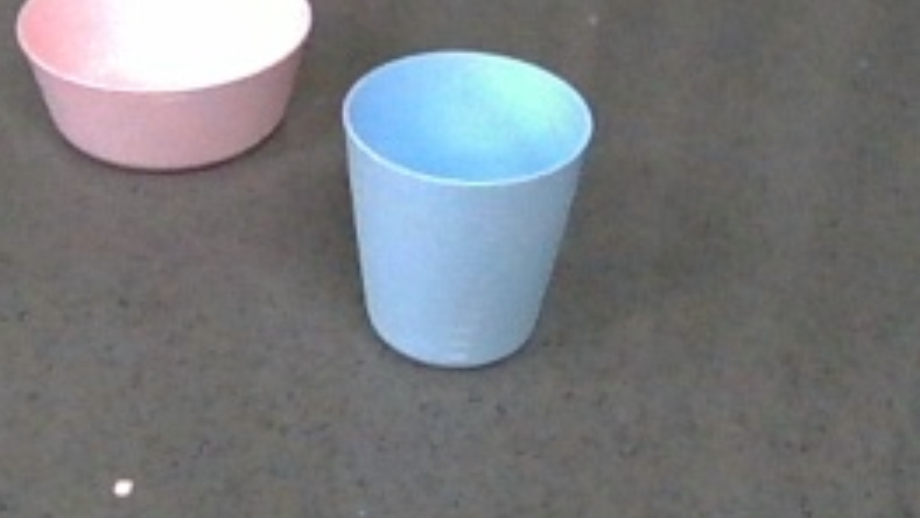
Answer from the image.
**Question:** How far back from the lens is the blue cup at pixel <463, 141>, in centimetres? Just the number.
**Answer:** 47.4

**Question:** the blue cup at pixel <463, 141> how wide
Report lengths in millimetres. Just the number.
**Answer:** 65

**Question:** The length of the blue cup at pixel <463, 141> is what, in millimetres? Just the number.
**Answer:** 103

